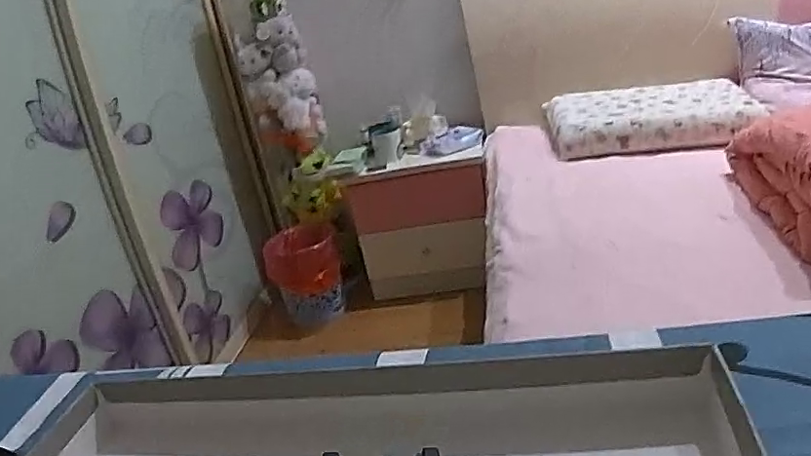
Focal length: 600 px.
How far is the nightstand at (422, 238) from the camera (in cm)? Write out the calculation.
True span ≈ 45.6 cm
Edges: (411, 155), (431, 294)
Apparent span = √((431 - 411)² + (294 - 155)²) = 140 px
Depth = focal length · true span / apparent span = 600 · 45.6 / 140 = 195.4 cm
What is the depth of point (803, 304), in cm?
77.4
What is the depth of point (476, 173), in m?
1.747
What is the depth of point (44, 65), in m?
1.186
